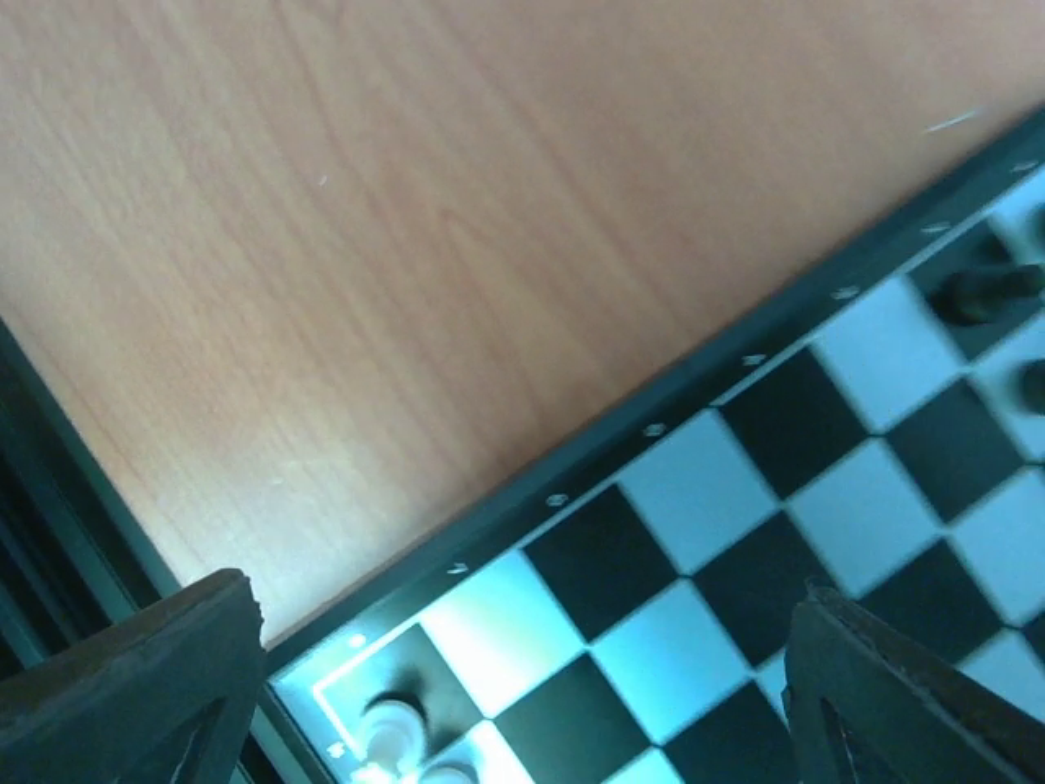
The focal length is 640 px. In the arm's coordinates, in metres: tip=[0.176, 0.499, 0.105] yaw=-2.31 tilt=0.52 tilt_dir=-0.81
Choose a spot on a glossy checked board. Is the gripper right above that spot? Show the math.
Glossy checked board: at (585, 632)
Going straight down, the gripper lands at: (522, 539)
Offset right in the picture: about 0.017 m
Offset up in the picture: about -0.024 m
Picture right, in the arm's axes = (cos(yaw), sin(yaw)) = (cos(-2.31), sin(-2.31)) = (-0.674, -0.739)
Picture up, in the arm's axes = (-sin(yaw), cos(yaw)) = (0.739, -0.674)
Move = offset right * picture right + offset up * picture up = 0.017 * (-0.674, -0.739) + (-0.024) * (0.739, -0.674) = (-0.029, 0.004) m
Target = tip + move = (0.176, 0.499) + (-0.029, 0.004) = (0.147, 0.503) m
Distance to move = sqrt((-0.029)^2 + 0.004^2) = 0.029 m
Lined up (within 0.02 m)? 0.029 >= 0.02, so no
